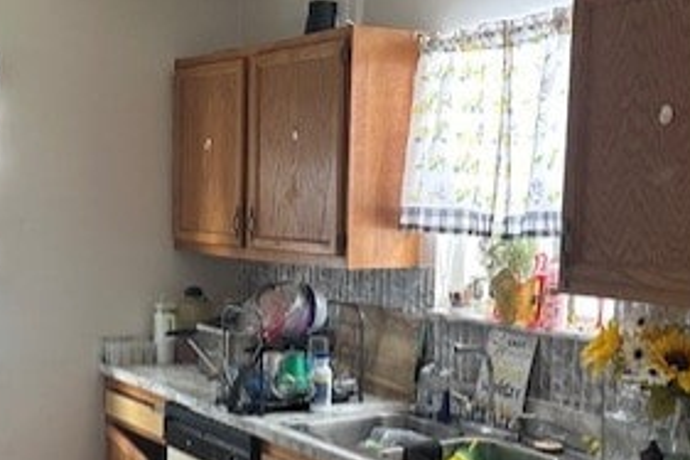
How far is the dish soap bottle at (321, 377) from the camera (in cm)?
344.1
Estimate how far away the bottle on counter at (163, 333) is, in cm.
422.3
